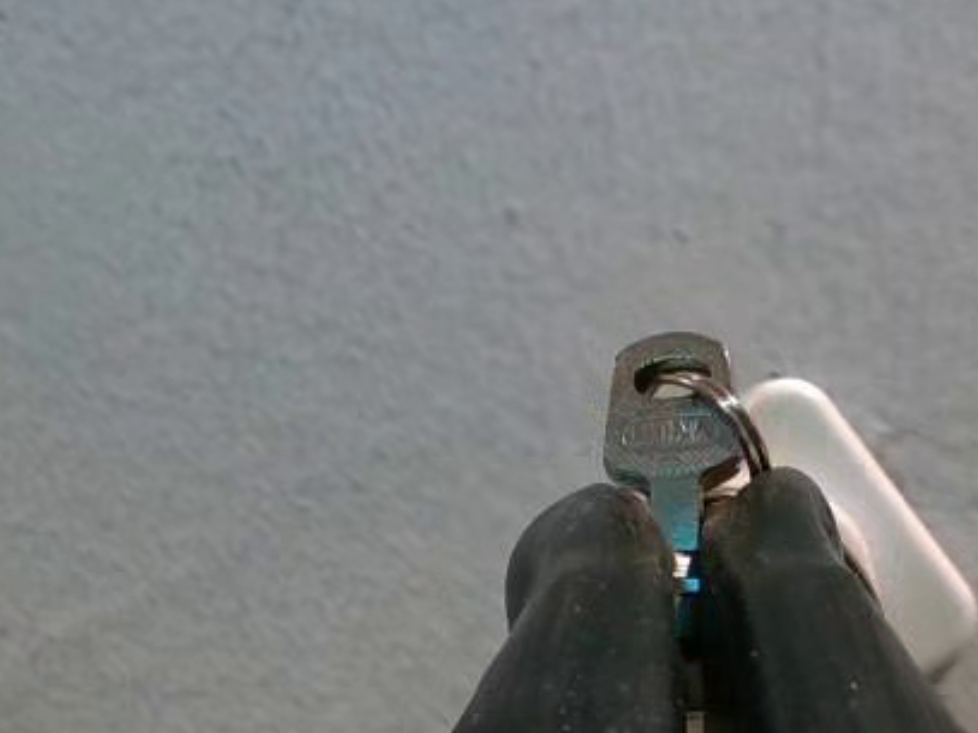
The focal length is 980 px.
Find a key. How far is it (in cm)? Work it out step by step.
Pixel: (674, 448)
Edges: (604, 462), (738, 462)
Span in pixels = 738 − 604 = 134 px
True span ≈ 1.6 cm
Distance = focal length × true span ÷ span in pixels = 980 × 1.6 ÷ 134 = 11.7 cm
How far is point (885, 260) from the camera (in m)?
0.12
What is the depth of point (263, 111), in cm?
13.8
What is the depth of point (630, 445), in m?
0.12
